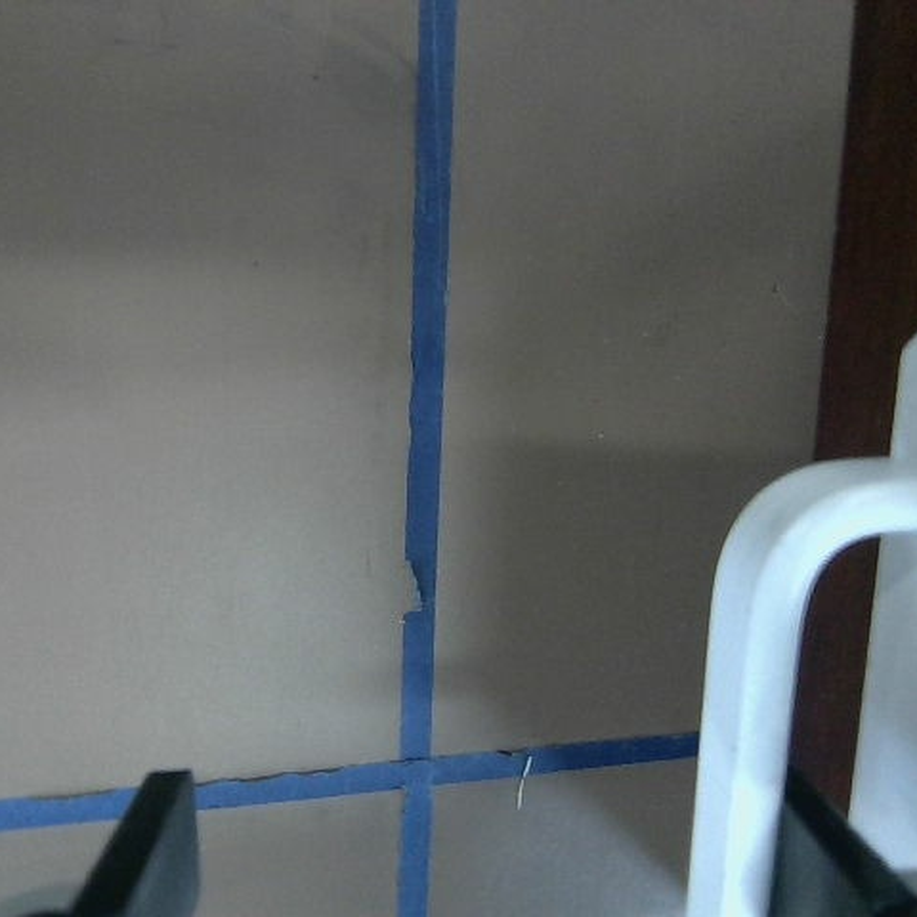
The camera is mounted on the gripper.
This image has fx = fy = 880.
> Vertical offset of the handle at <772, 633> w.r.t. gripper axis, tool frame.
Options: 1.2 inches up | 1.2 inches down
1.2 inches up
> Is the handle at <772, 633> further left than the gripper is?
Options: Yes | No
No
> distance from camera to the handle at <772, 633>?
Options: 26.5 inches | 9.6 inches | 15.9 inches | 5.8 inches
5.8 inches
